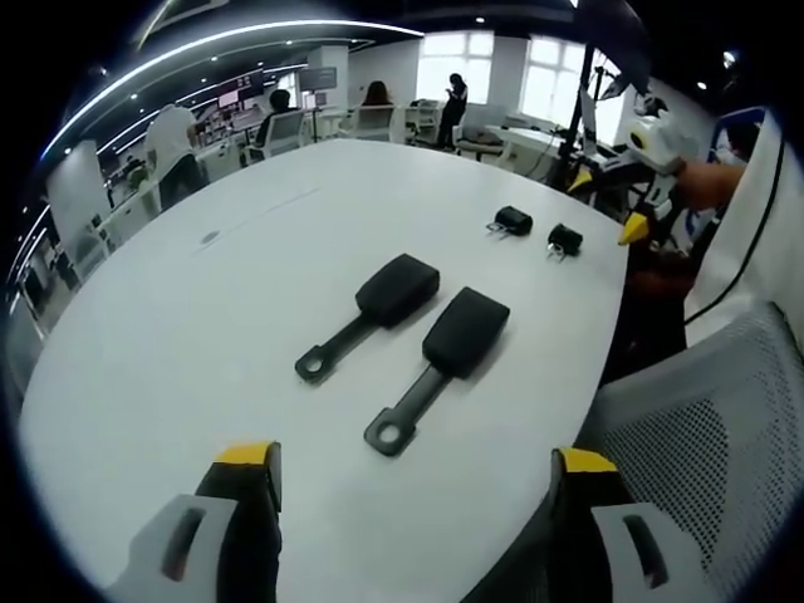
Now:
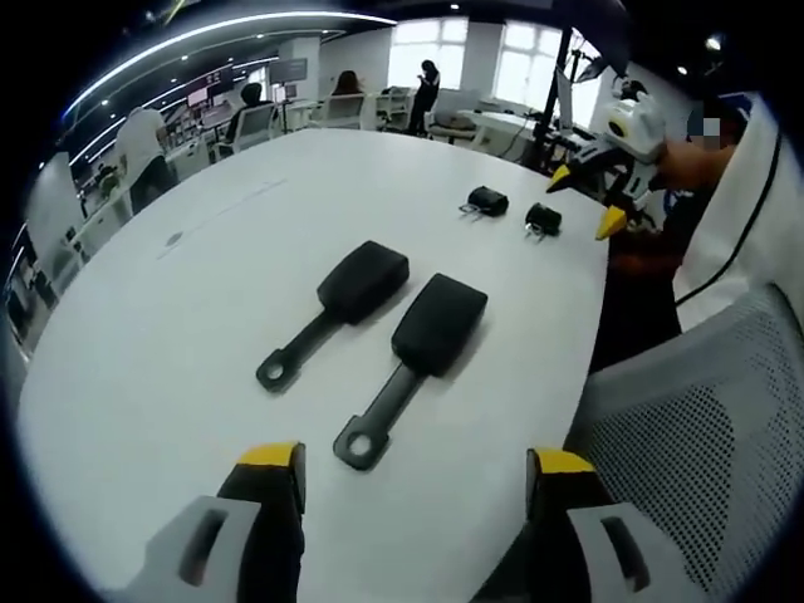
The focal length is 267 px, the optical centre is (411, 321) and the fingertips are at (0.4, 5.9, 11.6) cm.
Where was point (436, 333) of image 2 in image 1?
[463, 342]
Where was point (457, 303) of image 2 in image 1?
[482, 316]
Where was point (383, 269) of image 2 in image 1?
[417, 281]
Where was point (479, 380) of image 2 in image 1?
[501, 384]
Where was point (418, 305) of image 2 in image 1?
[447, 316]
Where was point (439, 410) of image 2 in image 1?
[463, 408]
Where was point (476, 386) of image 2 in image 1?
[498, 390]
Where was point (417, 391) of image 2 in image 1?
[444, 390]
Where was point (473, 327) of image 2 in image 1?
[496, 336]
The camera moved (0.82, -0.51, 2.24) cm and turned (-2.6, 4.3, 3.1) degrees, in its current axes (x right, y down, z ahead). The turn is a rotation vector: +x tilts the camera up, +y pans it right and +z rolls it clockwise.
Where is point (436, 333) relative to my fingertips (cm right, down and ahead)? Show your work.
Match in image 1: (463, 342)
Lens distortion: small
Corrected for the turn = (463, 342) rotated by (2.6, -4.3, -3.1) degrees = (443, 327)
Shift in x = 443 - 436 = 7 px, too small to triangulate
Depth by eye: about 18.6 cm
Right of the camera = (x - centre x) * depth / focal length = (436 - 411) * 18.6 / 267 = 1.7 cm
Down from the camera = (y - centre y) * depth / focal length = (333 - 321) * 18.6 / 267 = 0.8 cm
Offset = (right, down, depth) - fingertips = (1.7, 0.8, 18.6) - (0.4, 5.9, 11.6) = (1.3, -5.1, 7.0) cm
If I closed now, would that point be between the fingertips? no
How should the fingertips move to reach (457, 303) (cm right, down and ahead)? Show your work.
Match in image 1: (482, 316)
Lens distortion: small
Corrected for the turn = (482, 316) rotated by (2.6, -4.3, -3.1) degrees = (460, 301)
Shift in x = 460 - 457 = 3 px, too small to triangulate
Depth by eye: about 19.8 cm
Right of the camera = (x - centre x) * depth / focal length = (457 - 411) * 19.8 / 267 = 3.4 cm
Down from the camera = (y - centre y) * depth / focal length = (303 - 321) * 19.8 / 267 = -1.3 cm
Offset = (right, down, depth) - fingertips = (3.4, -1.3, 19.8) - (0.4, 5.9, 11.6) = (3.0, -7.2, 8.2) cm
If I closed now, would that point be between the fingertips? no
